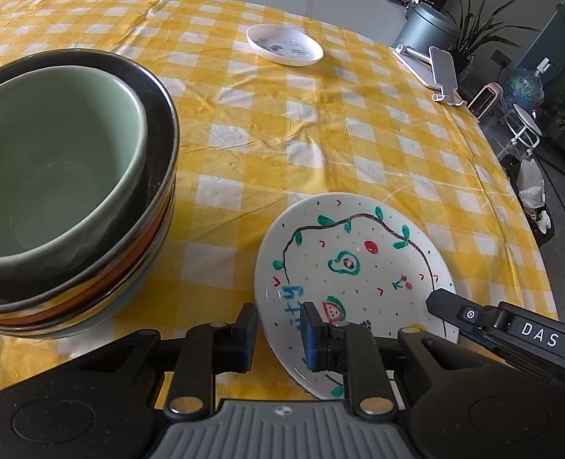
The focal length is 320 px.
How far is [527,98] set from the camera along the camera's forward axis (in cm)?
148.5

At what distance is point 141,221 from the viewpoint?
87mm

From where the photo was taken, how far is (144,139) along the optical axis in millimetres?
99

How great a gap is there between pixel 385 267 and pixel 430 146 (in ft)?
0.672

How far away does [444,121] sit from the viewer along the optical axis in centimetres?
38.5

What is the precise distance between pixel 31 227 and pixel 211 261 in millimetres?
102

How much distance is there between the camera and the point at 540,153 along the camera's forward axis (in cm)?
169.5

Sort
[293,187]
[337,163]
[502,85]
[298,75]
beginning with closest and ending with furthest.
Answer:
1. [293,187]
2. [337,163]
3. [298,75]
4. [502,85]

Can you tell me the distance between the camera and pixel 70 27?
0.273m

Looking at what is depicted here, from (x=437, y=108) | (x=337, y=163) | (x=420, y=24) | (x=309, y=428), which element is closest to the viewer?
(x=309, y=428)

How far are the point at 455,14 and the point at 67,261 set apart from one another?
6.661ft

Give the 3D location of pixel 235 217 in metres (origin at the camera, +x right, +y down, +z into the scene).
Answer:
(-0.030, -0.008, 0.205)

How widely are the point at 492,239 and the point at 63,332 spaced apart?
1.132ft

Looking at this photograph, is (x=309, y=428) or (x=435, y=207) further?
(x=435, y=207)

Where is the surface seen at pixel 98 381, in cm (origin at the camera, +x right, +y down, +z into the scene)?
(-4.3, 3.5, 6.1)

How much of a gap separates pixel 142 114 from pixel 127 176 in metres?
0.028

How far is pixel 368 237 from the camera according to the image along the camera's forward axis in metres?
0.205

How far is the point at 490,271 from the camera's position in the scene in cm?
25.2

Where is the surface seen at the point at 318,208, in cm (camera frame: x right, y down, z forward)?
(2.3, -1.3, 20.1)

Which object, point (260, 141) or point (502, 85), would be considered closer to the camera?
point (260, 141)

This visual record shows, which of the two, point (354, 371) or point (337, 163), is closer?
point (354, 371)

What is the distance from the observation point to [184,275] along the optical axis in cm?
17.4

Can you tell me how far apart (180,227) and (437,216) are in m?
0.216
